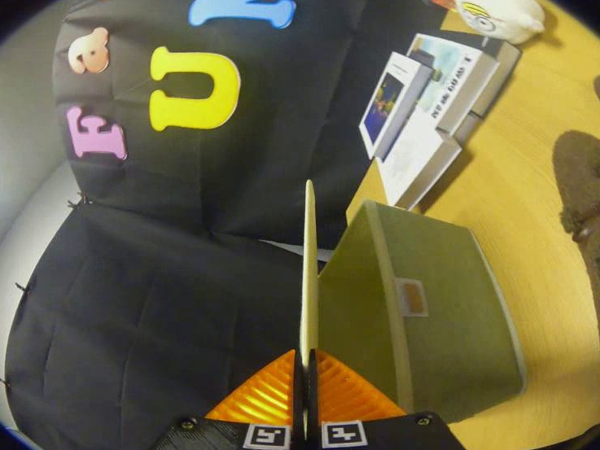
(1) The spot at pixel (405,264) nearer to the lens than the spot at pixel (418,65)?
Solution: Yes.
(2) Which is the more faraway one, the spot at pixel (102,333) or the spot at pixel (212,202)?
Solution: The spot at pixel (212,202).
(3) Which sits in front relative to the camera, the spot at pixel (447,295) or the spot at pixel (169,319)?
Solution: The spot at pixel (447,295).
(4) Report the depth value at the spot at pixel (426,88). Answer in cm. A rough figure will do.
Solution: 35cm.
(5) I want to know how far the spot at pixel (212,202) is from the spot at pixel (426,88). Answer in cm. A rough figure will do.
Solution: 87cm.
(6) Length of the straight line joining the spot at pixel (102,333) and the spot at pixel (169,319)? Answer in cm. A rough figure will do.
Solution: 26cm.
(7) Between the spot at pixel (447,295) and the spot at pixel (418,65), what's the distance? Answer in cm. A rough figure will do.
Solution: 40cm.
